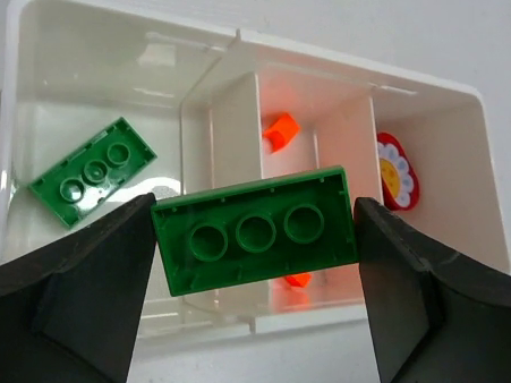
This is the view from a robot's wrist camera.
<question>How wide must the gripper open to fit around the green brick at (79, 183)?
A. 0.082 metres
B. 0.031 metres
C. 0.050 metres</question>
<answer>B.</answer>
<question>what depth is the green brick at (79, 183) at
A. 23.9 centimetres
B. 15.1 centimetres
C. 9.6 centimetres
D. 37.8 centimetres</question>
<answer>A.</answer>
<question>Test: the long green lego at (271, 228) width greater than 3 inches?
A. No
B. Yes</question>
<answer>A.</answer>
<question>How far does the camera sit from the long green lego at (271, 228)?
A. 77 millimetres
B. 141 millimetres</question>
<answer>B.</answer>
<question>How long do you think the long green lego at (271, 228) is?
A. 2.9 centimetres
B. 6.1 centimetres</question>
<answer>B.</answer>
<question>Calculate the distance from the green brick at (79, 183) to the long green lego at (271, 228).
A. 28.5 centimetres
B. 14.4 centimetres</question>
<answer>B.</answer>
